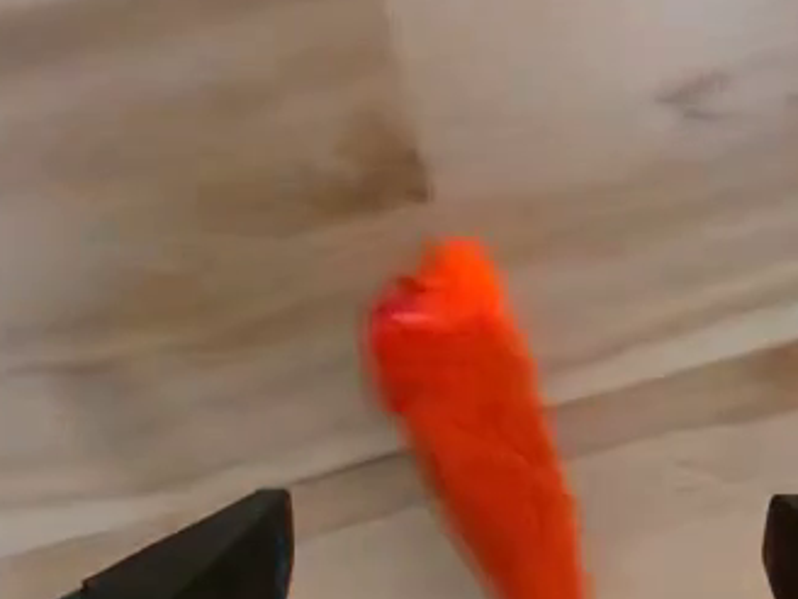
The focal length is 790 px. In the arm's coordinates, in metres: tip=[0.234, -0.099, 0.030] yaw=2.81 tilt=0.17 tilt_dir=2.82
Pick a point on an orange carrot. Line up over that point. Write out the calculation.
Orange carrot: at (451, 359)
Going straight down, the gripper lands at: (495, 426)
Offset right in the image ≈ -0.009 m
Offset up in the image ≈ 0.014 m
Image right, in the arm's axes = (cos(yaw), sin(yaw)) = (cos(2.81), sin(2.81)) = (-0.946, 0.326)
Image up, in the arm's axes = (-sin(yaw), cos(yaw)) = (-0.326, -0.946)
Move = offset right * image right + offset up * image up = -0.009 * (-0.946, 0.326) + 0.014 * (-0.326, -0.946) = (0.004, -0.016) m
Goal = tip + move = (0.234, -0.099) + (0.004, -0.016) = (0.238, -0.115) m
Length of the move = sqrt(0.004^2 + (-0.016)^2) = 0.016 m
Already lined up (within 0.02 m)? 0.016 < 0.02, so yes
